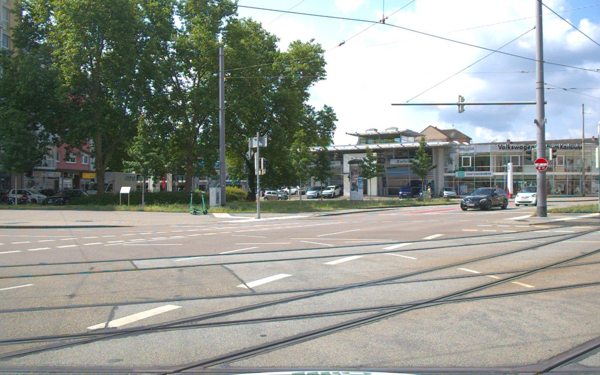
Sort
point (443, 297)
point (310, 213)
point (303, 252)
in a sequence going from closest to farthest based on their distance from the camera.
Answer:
point (443, 297)
point (303, 252)
point (310, 213)

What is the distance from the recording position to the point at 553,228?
17613mm

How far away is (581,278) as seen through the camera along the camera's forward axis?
8.21 metres

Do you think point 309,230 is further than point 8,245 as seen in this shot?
Yes

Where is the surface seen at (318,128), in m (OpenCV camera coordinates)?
(1.41, -5.54, 52.73)

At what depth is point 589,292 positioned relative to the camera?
23.2 ft

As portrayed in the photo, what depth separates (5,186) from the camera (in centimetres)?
5236

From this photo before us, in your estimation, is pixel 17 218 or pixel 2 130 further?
pixel 2 130

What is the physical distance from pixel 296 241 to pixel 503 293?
309 inches

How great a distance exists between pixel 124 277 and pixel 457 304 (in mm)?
5601

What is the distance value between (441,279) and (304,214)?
2301 cm

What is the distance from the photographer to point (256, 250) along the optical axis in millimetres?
12552

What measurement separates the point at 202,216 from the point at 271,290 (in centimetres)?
2185

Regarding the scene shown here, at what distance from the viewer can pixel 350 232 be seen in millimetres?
16652

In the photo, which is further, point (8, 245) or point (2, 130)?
point (2, 130)

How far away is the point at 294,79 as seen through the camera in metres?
52.6

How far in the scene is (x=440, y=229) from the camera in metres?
17.8

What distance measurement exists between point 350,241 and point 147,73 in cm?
3062

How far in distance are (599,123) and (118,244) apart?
1034 inches

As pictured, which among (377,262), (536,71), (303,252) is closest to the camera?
(377,262)

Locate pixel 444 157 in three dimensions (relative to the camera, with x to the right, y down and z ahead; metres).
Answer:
(20.62, -3.74, 74.74)

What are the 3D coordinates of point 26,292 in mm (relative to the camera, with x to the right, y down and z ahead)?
(-4179, 1546, 7573)

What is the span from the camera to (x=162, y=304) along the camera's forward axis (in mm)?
6658
